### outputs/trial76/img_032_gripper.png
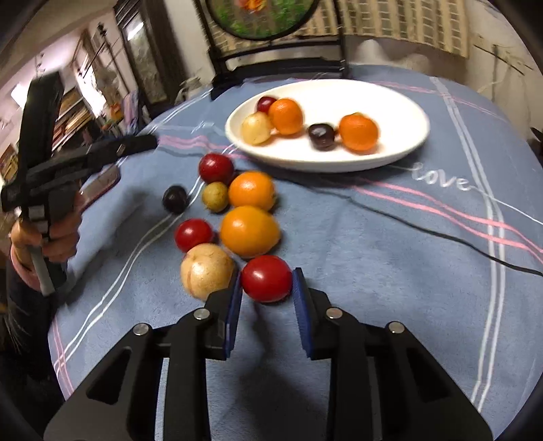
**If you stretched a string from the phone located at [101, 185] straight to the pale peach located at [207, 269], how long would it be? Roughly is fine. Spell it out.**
Thirty-seven centimetres.

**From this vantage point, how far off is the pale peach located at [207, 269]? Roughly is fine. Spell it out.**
Thirteen centimetres.

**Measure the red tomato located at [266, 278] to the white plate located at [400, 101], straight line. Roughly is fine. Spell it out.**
Twenty-nine centimetres.

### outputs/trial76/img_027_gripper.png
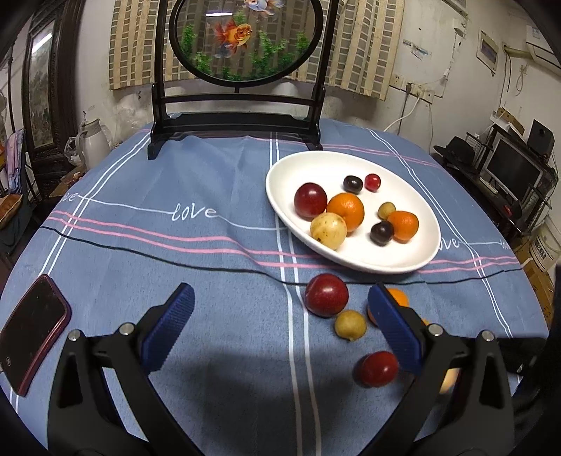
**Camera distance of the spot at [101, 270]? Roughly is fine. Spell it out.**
Seventeen centimetres.

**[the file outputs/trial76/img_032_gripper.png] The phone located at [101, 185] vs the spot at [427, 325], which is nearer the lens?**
The spot at [427, 325].

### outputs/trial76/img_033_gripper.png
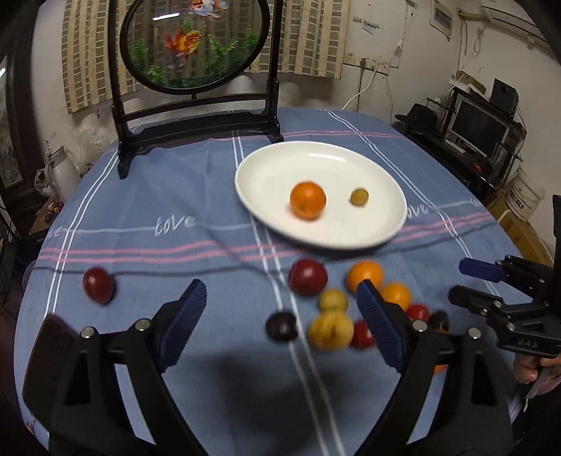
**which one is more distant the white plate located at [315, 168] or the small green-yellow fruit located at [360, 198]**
The white plate.

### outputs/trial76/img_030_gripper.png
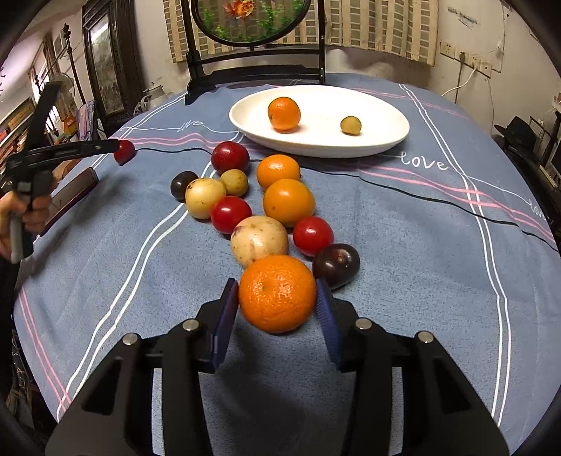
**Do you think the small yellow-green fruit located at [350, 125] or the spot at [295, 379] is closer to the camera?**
The spot at [295, 379].

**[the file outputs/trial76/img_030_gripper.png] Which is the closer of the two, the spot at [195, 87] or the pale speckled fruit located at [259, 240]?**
The pale speckled fruit located at [259, 240].

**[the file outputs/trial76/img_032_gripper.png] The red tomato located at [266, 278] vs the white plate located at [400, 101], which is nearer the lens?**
The red tomato.

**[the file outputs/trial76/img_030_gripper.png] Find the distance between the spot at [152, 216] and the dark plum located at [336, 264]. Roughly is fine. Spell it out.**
Eighteen centimetres.

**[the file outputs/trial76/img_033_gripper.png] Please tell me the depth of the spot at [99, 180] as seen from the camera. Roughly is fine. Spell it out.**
Thirty-one centimetres.

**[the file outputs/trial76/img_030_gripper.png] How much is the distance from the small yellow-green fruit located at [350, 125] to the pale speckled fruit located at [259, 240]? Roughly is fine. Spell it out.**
Twenty centimetres.

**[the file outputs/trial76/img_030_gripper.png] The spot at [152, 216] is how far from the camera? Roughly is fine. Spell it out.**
Nineteen centimetres.

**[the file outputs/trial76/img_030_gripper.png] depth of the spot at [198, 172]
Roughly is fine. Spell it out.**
Twenty-three centimetres.

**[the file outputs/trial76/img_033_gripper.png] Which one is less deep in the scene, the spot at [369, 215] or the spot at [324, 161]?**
The spot at [369, 215].

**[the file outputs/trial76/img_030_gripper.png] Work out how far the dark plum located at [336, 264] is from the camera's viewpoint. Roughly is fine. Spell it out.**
Twelve centimetres.

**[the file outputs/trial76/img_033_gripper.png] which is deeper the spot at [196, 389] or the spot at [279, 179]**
The spot at [279, 179].

